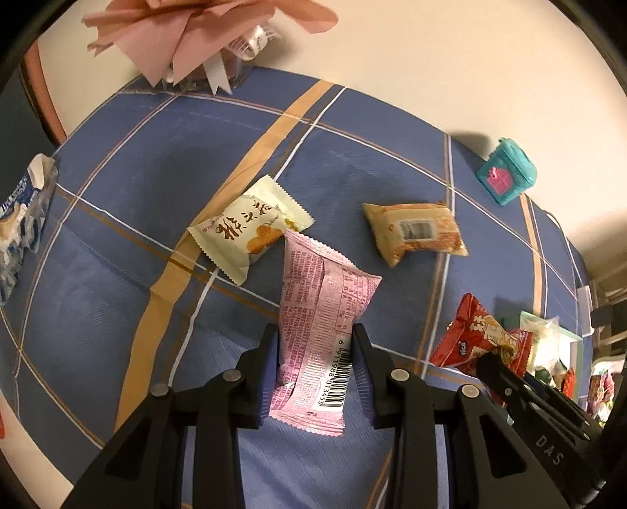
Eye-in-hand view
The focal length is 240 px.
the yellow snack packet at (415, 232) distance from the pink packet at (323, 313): 130 mm.
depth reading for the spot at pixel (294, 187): 227 mm.
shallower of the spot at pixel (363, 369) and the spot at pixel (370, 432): The spot at pixel (363, 369).
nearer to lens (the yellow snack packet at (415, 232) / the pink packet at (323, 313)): The pink packet.
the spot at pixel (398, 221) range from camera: 197 mm.
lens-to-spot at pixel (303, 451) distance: 148 mm.
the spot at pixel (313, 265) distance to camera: 120 mm.
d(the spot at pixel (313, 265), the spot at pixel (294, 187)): 134 mm.
